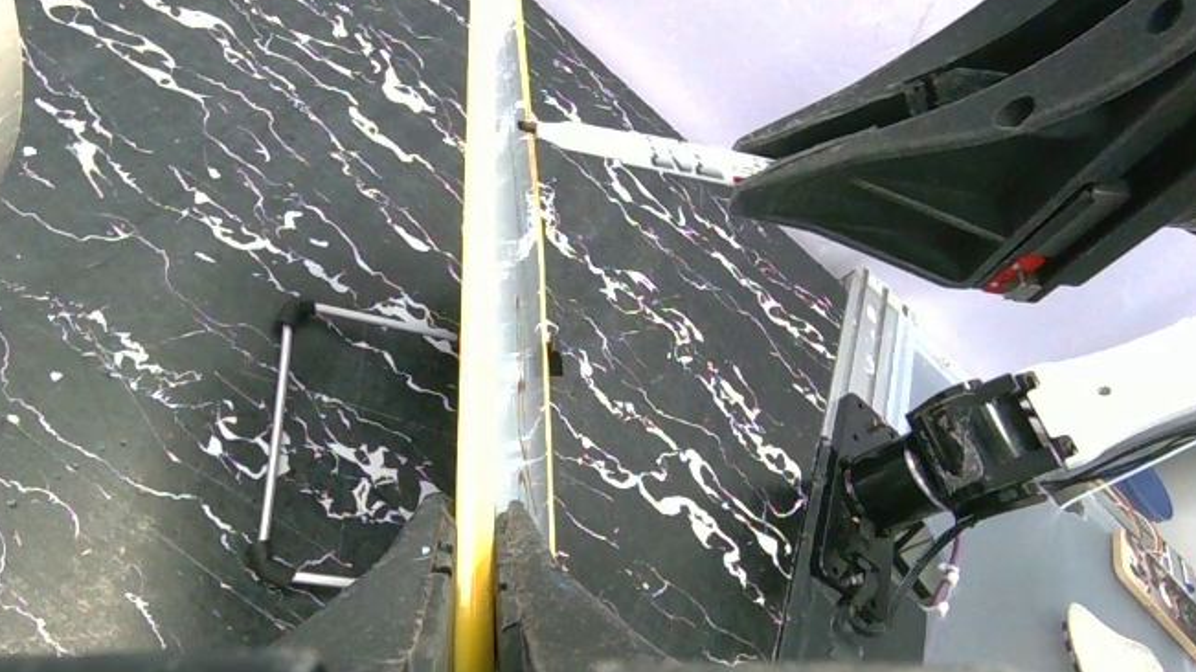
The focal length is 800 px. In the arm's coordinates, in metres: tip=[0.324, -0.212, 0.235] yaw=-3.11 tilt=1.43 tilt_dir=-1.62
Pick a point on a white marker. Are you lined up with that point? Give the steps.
White marker: at (715, 164)
Going straight down, the gripper lands at: (474, 513)
Offset right in the image ≈ 0.082 m
Offset up in the image ≈ 0.136 m
Image right, in the arm's axes = (cos(yaw), sin(yaw)) = (cos(-3.11), sin(-3.11)) = (-1.000, -0.032)
Image up, in the arm's axes = (-sin(yaw), cos(yaw)) = (0.032, -1.000)
Move = offset right * image right + offset up * image up = 0.082 * (-1.000, -0.032) + 0.136 * (0.032, -1.000) = (-0.078, -0.139) m
New position = tip + move = (0.324, -0.212) + (-0.078, -0.139) = (0.246, -0.351) m
Length of the move = sqrt((-0.078)^2 + (-0.139)^2) = 0.159 m
Lined up (within 0.02 m)? 0.159 >= 0.02, so no
